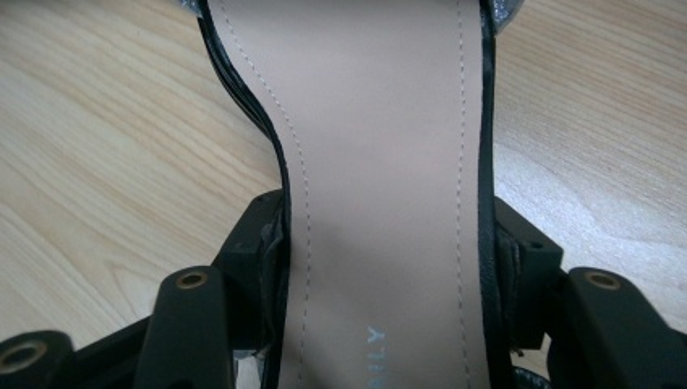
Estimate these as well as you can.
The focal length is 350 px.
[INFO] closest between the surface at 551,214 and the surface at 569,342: the surface at 569,342
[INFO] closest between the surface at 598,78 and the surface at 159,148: the surface at 598,78
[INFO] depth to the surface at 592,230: 13.0 cm
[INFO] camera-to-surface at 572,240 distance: 13.0 cm
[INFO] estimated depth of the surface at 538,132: 13.9 cm
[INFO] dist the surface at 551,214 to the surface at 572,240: 1.2 cm
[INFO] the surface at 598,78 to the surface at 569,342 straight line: 11.9 cm
